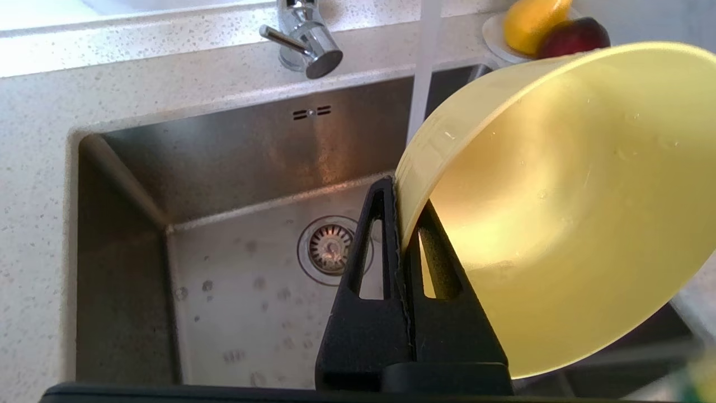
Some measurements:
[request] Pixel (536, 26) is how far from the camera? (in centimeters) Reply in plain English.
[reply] Along the camera's viewing axis, pixel (536, 26) is 44.9 cm out.
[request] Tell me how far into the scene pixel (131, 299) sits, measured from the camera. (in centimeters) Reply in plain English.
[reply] Pixel (131, 299) has a depth from the camera of 37.5 cm.
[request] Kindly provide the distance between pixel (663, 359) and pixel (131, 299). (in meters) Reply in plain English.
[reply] The segment joining pixel (663, 359) and pixel (131, 299) has a length of 0.518 m.
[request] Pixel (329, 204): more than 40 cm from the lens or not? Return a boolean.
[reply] true
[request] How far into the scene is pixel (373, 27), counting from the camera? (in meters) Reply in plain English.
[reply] The z-distance from the camera to pixel (373, 27) is 0.485 m.
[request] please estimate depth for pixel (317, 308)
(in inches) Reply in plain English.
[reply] Looking through the camera, pixel (317, 308) is about 19.7 in away.
